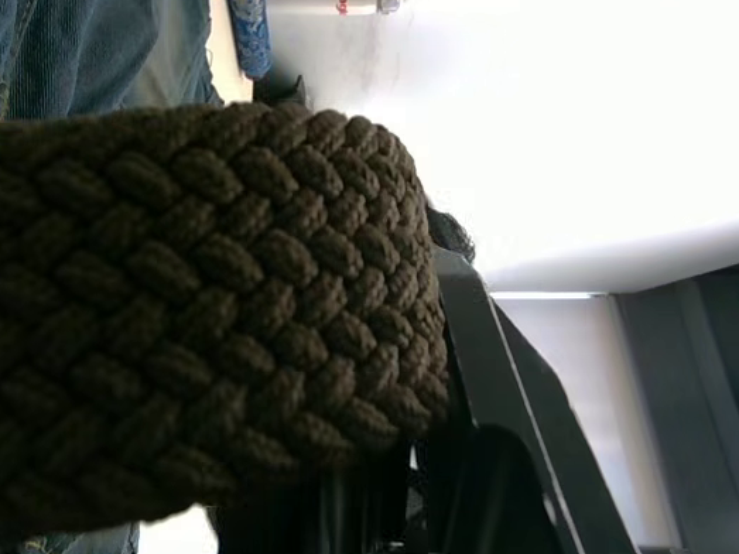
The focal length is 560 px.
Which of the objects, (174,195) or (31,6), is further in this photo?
(31,6)

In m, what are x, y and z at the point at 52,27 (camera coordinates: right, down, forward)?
(-0.133, -0.105, 0.221)

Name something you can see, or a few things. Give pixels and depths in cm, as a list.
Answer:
- braided belt (139,314): 5.3 cm

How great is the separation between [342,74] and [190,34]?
690 mm

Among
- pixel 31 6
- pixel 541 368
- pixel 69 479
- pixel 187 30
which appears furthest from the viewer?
pixel 187 30

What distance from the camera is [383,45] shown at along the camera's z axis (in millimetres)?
994

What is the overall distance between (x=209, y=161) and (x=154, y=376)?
2.2cm

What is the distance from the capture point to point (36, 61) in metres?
0.213

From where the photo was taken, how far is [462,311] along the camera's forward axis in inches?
2.77

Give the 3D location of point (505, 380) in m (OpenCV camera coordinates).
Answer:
(0.015, 0.012, 0.064)

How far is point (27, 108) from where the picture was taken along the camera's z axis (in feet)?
0.695

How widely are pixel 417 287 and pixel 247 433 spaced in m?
0.024

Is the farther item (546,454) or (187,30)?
(187,30)

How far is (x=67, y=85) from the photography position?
0.233 metres

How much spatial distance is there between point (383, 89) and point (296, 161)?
1108 millimetres

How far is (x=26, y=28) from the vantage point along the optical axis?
0.206 meters

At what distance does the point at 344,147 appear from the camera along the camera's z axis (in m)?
0.061

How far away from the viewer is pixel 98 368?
50 mm
